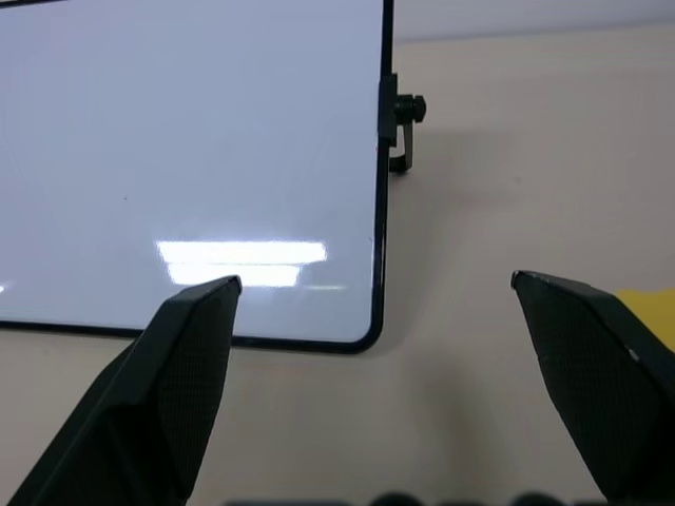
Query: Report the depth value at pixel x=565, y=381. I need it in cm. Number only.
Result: 8.1
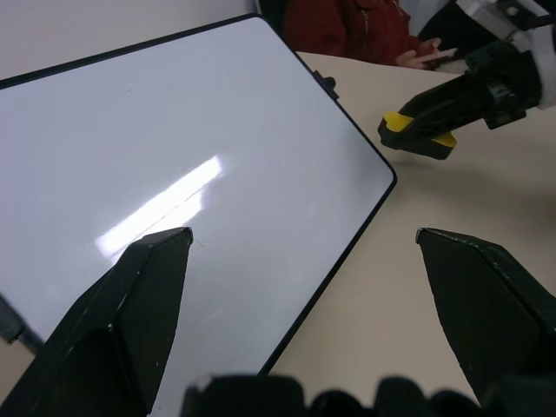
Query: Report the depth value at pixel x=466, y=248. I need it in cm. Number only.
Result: 8.0
